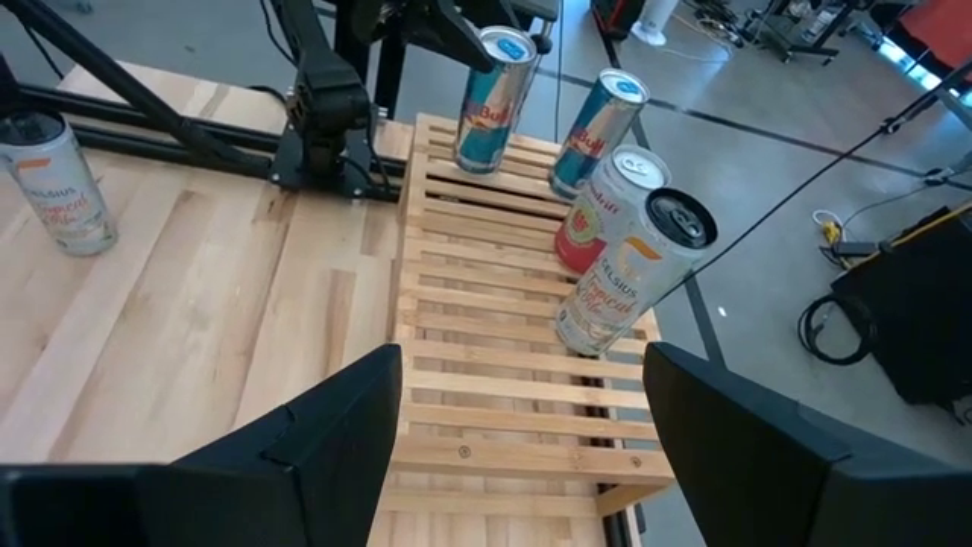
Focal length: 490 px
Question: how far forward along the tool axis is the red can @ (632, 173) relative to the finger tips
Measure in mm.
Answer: 320 mm

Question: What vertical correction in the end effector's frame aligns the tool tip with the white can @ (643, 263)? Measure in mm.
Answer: 56 mm down

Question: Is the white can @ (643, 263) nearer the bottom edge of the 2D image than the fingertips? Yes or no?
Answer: no

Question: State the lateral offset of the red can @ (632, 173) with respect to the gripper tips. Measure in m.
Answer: 0.116 m to the right

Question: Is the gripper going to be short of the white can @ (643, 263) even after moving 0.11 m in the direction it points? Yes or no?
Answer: yes

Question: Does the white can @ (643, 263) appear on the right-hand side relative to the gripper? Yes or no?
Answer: yes

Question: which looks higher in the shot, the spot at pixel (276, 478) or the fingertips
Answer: the fingertips

